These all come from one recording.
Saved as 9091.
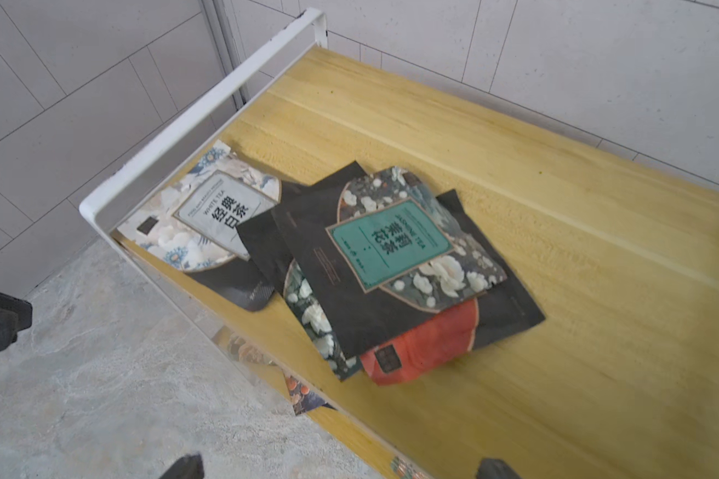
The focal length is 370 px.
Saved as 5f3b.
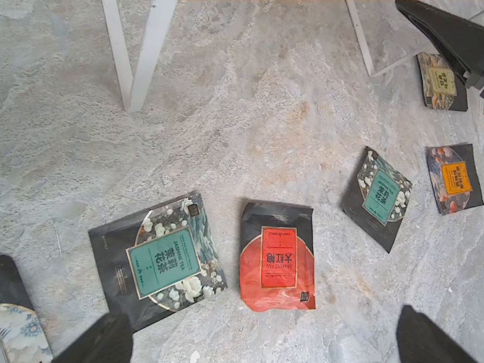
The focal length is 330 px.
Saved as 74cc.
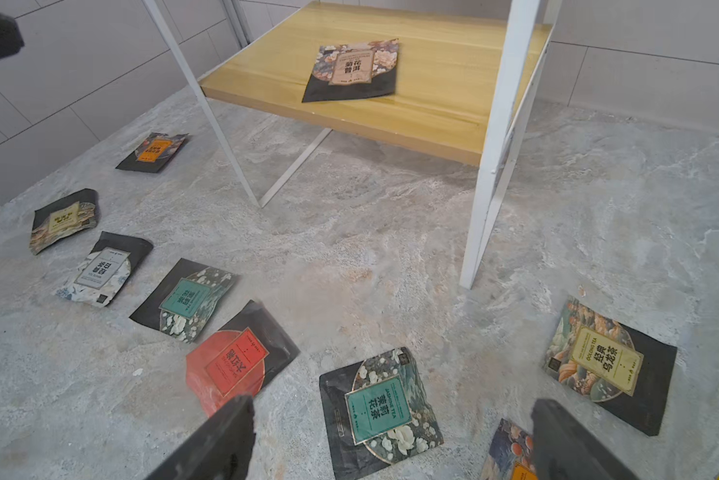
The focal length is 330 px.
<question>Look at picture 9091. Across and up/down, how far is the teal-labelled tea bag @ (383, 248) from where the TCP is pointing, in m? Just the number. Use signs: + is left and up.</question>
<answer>[-0.019, +0.018]</answer>
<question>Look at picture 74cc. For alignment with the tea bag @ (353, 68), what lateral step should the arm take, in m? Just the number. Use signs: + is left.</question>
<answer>+0.038</answer>
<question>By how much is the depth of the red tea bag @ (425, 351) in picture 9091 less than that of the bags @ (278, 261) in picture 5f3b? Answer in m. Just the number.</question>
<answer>0.146</answer>
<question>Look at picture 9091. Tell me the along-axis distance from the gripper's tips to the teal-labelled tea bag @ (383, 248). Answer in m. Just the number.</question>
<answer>0.092</answer>
